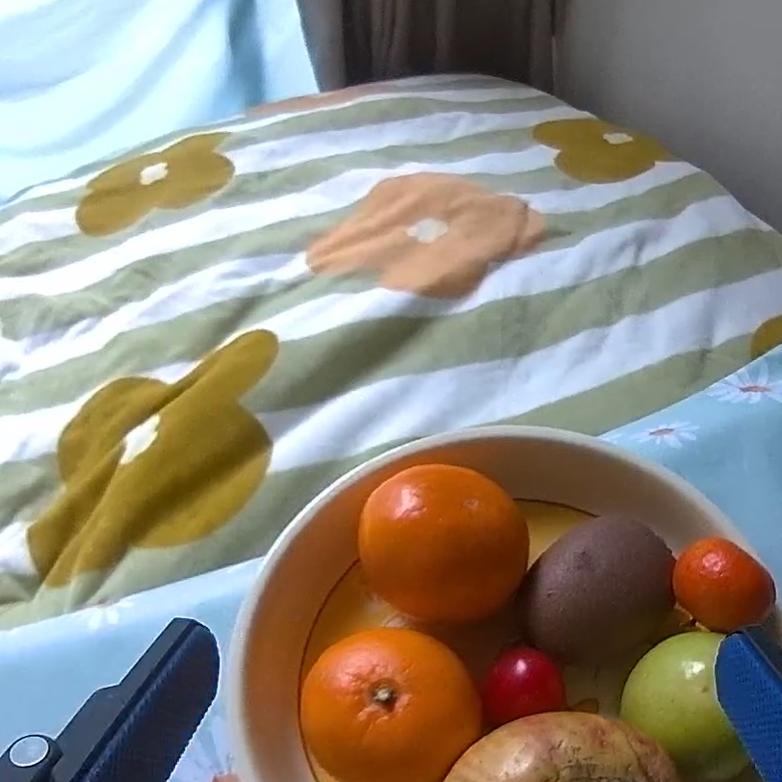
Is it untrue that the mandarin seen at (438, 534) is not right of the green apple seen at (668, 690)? no
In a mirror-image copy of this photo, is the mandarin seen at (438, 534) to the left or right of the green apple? right
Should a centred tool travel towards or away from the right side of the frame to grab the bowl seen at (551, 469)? towards
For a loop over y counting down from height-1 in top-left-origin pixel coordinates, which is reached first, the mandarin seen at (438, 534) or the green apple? the green apple
